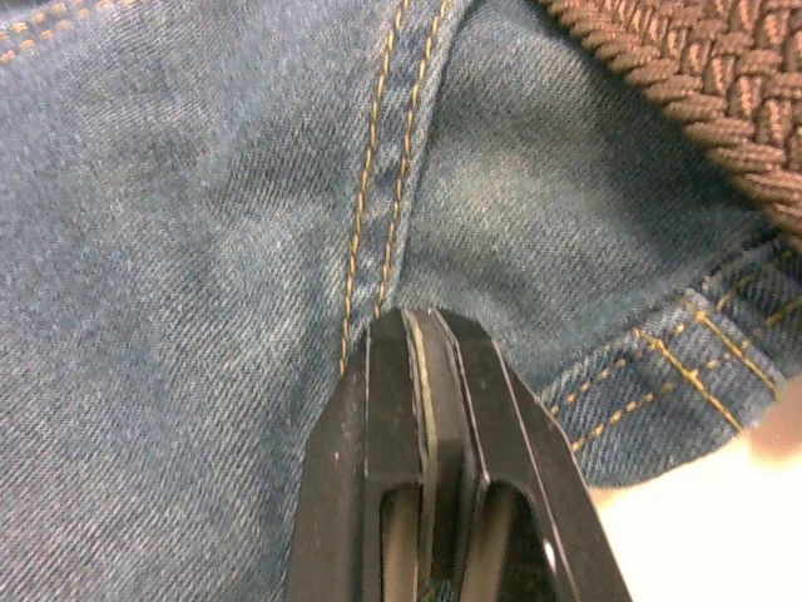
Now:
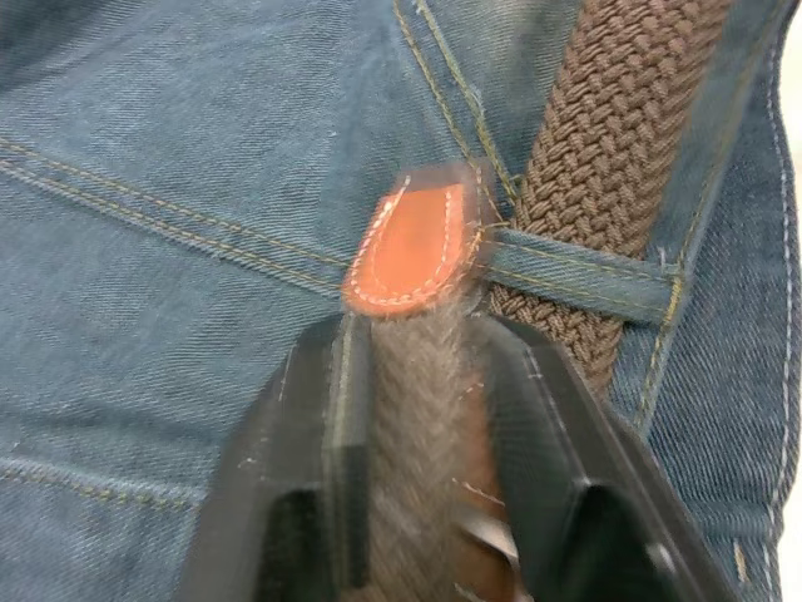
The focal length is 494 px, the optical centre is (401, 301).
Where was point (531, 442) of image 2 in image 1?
on the gripper
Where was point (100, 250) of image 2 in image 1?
out of view
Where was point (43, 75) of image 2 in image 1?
out of view
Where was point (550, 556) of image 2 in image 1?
on the gripper
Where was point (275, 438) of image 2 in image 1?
on the gripper
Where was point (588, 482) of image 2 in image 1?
on the gripper
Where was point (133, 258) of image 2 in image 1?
out of view
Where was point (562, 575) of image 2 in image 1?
on the gripper
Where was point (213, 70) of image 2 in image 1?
out of view
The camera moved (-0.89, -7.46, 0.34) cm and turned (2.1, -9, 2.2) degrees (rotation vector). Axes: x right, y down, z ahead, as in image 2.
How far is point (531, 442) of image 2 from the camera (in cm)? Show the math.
Match in image 1: it moves with the camera, so can't triangulate
Depth by eye ≈ 6.6 cm
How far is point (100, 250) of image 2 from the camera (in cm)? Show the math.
Match in image 1: out of view, so can't triangulate
Depth by eye ≈ 15.1 cm
